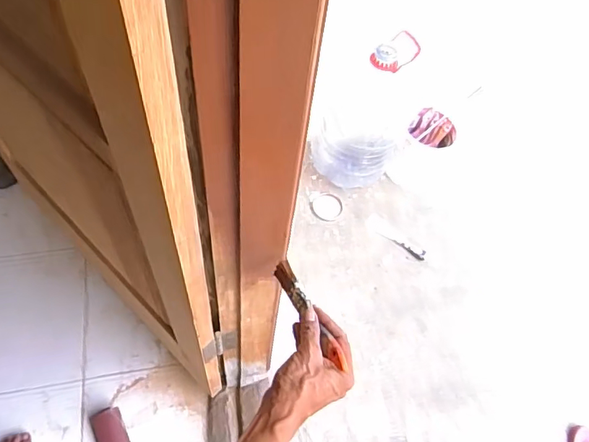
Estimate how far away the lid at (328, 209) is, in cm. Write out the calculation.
Edges: (309, 207), (343, 207)
Actual size across the view ≈ 10.2 cm
Size in pixels = 343 - 309 = 34 px
Focal length ≈ 480 px
Depth = focal length * actual size / size in pixels = 480 * 10.2 / 34 = 144.0 cm
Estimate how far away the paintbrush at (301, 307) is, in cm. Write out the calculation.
Edges: (278, 263), (344, 371)
Actual size across the view ≈ 15.4 cm
Size in pixels = sqrt((344 - 278)^2 + (371 - 263)^2) = 127 px
Depth = focal length * actual size / size in pixels = 480 * 15.4 / 127 = 58.2 cm
